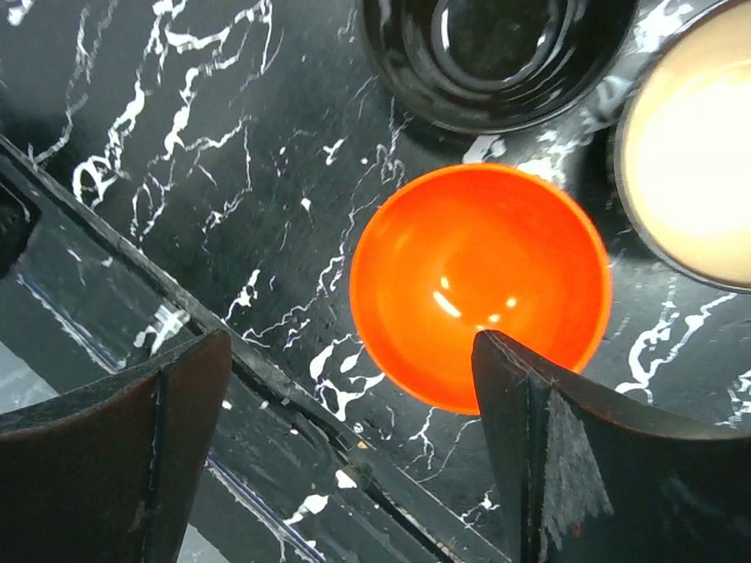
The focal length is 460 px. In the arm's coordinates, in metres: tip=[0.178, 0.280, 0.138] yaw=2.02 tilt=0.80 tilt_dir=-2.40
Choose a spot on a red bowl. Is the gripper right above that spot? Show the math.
Red bowl: at (478, 246)
Where the gripper would land: (404, 298)
Gap right in the image ≈ 0.035 m
Gap up in the image ≈ 0.026 m
Image right, in the arm's axes = (cos(yaw), sin(yaw)) = (cos(2.02), sin(2.02)) = (-0.434, 0.901)
Image up, in the arm's axes = (-sin(yaw), cos(yaw)) = (-0.901, -0.434)
Move = gap right × image right + gap up × image up = 0.035 × (-0.434, 0.901) + 0.026 × (-0.901, -0.434) = (-0.039, 0.020) m
Goal = tip + move = (0.178, 0.280) + (-0.039, 0.020) = (0.139, 0.300) m
Distance to move = √((-0.039)² + 0.020²) = 0.044 m
Lined up (within 0.02 m)? 0.044 ≥ 0.02, so no
